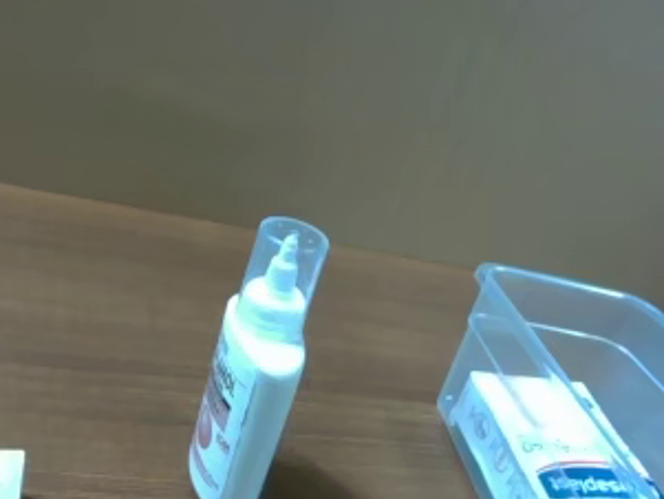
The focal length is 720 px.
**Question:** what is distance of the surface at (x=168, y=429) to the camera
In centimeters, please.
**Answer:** 36.6 cm.

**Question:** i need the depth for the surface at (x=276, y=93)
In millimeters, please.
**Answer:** 575 mm.

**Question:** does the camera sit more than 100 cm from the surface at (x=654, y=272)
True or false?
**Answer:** False.

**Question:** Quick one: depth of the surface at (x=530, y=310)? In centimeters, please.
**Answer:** 45.7 cm.

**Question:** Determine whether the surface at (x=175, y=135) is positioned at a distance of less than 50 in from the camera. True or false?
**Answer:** True.

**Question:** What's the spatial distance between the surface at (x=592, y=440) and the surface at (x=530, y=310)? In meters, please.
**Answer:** 0.150 m.

